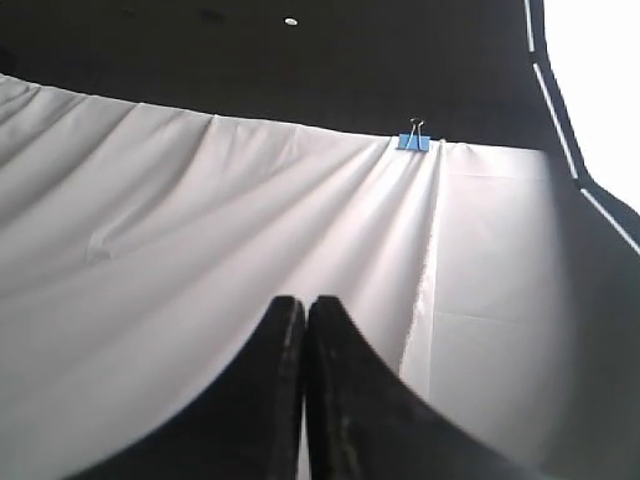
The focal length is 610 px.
Which would the camera see as farther away: the spot at pixel (488, 77) or the spot at pixel (115, 349)? Answer in JSON. -> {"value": "spot at pixel (488, 77)"}
What's the distance from my viewpoint to the blue clip at (411, 143), in cm? Roughly is fine. Answer in JSON. -> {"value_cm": 97}
Looking from the camera, how much further away is the spot at pixel (455, 24) than the spot at pixel (598, 365), in cm? Roughly is fine. Answer in JSON. -> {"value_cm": 121}
Please estimate how far the blue clip at (411, 143) lies from the spot at pixel (488, 77). Use cm. Roughly is fine. Answer in JSON. -> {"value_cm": 139}
